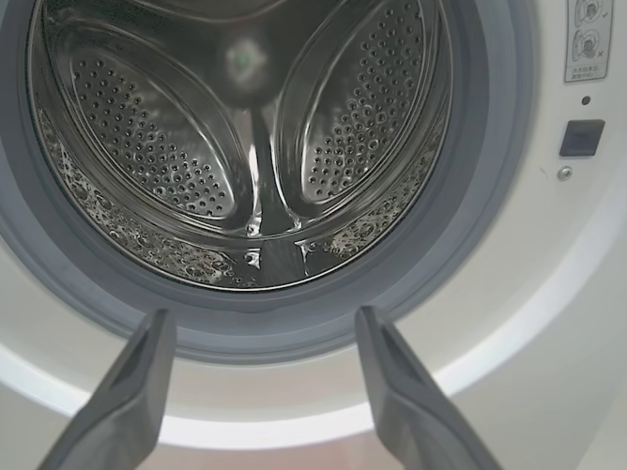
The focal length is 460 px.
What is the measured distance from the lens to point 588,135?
0.963 feet

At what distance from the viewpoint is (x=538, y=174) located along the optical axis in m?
0.30

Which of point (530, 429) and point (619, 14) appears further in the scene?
point (530, 429)

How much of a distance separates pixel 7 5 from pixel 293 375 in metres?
0.30

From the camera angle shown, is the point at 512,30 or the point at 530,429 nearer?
the point at 512,30

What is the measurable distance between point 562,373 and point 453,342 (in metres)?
0.10

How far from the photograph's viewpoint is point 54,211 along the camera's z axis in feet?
0.98

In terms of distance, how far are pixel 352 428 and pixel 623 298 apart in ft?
0.72

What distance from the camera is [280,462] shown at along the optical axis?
0.39m

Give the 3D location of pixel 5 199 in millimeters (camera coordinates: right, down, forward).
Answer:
(-189, -23, 263)

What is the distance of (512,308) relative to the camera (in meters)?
0.34

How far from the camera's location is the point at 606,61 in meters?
0.28

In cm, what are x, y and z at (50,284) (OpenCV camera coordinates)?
(-17.9, 3.4, 29.4)

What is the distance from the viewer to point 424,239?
315 millimetres

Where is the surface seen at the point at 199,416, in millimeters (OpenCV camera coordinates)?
(-92, 148, 356)

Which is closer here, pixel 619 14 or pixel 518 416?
pixel 619 14

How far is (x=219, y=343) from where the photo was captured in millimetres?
337

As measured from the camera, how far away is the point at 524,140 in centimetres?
29.1

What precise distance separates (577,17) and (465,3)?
59 mm

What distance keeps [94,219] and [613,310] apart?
0.39m

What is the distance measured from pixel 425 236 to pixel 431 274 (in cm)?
3.1
